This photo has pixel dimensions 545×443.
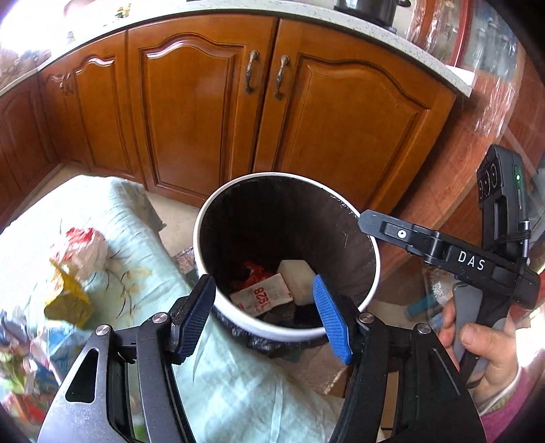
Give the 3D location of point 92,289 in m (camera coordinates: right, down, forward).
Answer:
(-0.177, 0.068, 0.158)

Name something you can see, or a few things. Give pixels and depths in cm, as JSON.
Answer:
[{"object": "milk carton", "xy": [262, 296], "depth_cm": 29.0}, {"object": "bin", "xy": [370, 245], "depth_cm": 22.5}]

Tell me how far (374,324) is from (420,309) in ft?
2.82

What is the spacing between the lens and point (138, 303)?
0.16 metres

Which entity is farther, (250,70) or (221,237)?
(250,70)

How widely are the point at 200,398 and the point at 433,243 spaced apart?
0.666 ft

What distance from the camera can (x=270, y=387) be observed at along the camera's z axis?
13.8 centimetres

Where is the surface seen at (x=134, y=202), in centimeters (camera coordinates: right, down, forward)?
(-19.6, -3.3, 27.9)

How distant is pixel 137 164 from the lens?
0.72m

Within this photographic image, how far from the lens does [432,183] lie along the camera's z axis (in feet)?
1.51

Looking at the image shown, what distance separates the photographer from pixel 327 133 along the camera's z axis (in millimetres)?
471

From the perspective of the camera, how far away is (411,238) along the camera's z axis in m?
0.12

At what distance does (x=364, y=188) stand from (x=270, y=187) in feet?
1.31

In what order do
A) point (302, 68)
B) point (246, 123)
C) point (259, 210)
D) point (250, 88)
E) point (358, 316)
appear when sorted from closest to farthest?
point (358, 316) → point (259, 210) → point (302, 68) → point (250, 88) → point (246, 123)

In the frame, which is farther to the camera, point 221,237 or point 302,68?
point 302,68

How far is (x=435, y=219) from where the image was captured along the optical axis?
1.392ft

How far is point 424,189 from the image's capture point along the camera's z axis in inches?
19.54

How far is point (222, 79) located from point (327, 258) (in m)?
0.47
